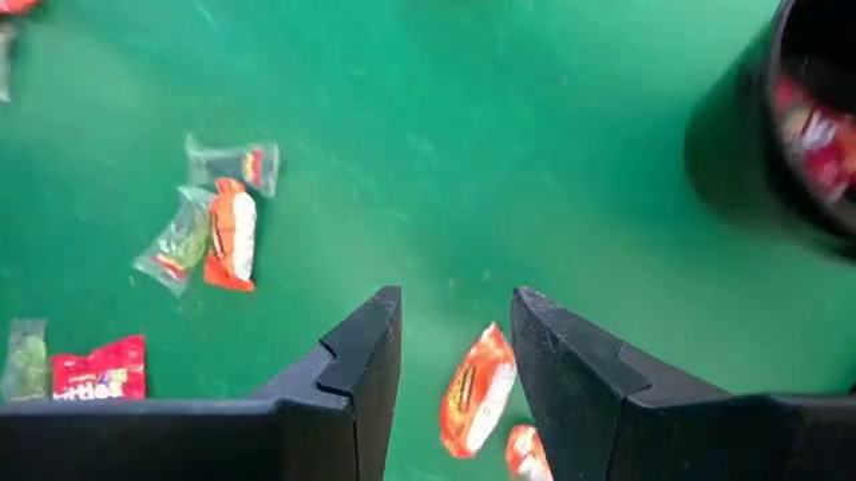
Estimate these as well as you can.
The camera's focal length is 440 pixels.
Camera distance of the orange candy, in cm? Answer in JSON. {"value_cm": 27.1}
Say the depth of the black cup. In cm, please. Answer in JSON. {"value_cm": 24.0}
